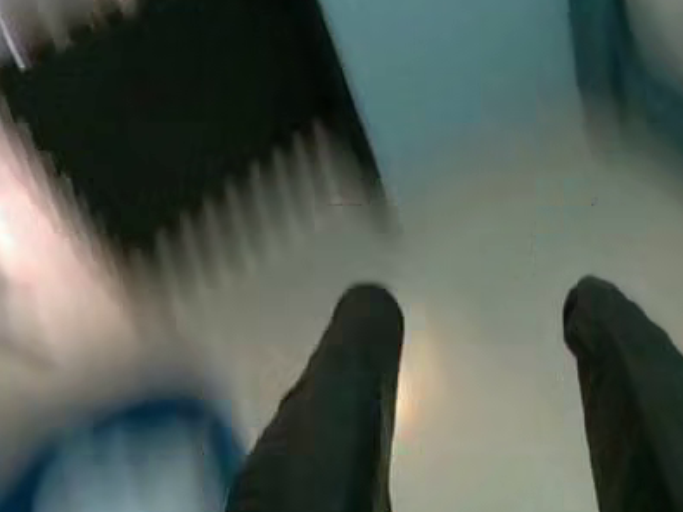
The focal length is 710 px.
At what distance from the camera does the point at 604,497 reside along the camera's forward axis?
3.07 inches

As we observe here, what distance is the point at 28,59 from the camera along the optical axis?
0.96 m

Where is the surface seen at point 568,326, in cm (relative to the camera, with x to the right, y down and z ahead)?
(3.1, 1.0, 9.6)

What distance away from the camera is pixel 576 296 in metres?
0.10

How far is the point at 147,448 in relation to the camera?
91.4 cm

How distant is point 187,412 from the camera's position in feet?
3.04

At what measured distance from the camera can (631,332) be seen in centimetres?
8.3

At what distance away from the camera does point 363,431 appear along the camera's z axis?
0.07 m

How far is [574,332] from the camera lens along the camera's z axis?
0.09 meters

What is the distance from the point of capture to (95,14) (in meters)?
1.00

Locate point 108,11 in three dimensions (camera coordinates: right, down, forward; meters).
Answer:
(-0.320, -0.338, 1.002)

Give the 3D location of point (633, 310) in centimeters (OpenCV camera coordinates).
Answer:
(4.0, 0.8, 9.5)

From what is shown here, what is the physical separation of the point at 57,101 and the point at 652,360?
1.03 m
